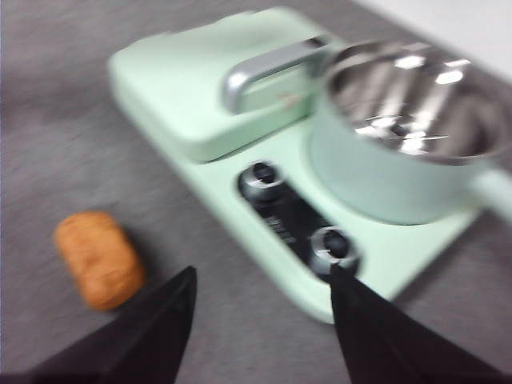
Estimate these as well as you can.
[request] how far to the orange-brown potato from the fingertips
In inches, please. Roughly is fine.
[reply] 8
